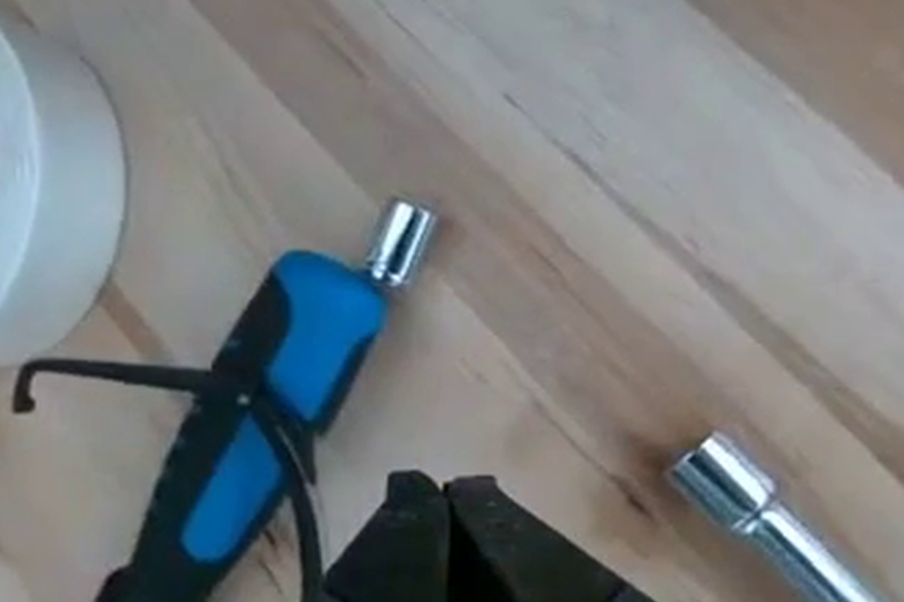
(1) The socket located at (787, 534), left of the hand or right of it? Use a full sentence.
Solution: Relative to the gripper, the socket located at (787, 534) is on the right.
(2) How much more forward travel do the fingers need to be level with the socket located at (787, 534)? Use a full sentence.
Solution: The fingertips would draw level with the socket located at (787, 534) after a forward move of 7.3 cm.
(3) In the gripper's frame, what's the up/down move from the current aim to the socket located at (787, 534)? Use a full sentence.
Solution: In the gripper frame, the vertical correction needed to align with the socket located at (787, 534) is 4.9 cm down.
